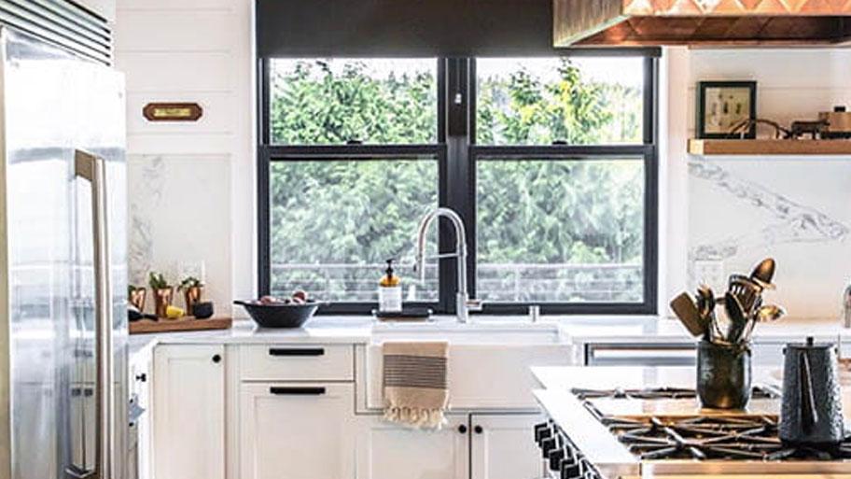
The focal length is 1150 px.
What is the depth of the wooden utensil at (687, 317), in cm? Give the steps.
Endpoints: (676, 296), (702, 335)
True size ≈ 12.3 cm
Size in pixels = √((702 - 676)² + (335 - 296)²) = 47 px
Depth = focal length × true size / size in pixels = 1150 × 12.3 / 47 = 301.0 cm
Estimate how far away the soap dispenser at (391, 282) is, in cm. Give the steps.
Endpoints: (389, 258), (389, 312)
True size ≈ 24.1 cm
Size in pixels = 312 - 258 = 54 px
Depth = focal length × true size / size in pixels = 1150 × 24.1 / 54 = 513.2 cm
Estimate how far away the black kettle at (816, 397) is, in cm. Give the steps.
Endpoints: (811, 337), (811, 445)
True size ≈ 23.3 cm
Size in pixels = 445 - 337 = 108 px
Depth = focal length × true size / size in pixels = 1150 × 23.3 / 108 = 248.1 cm
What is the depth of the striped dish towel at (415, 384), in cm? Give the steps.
Endpoints: (415, 341), (415, 427)
True size ≈ 34.0 cm
Size in pixels = 427 - 341 = 86 px
Depth = focal length × true size / size in pixels = 1150 × 34.0 / 86 = 454.7 cm
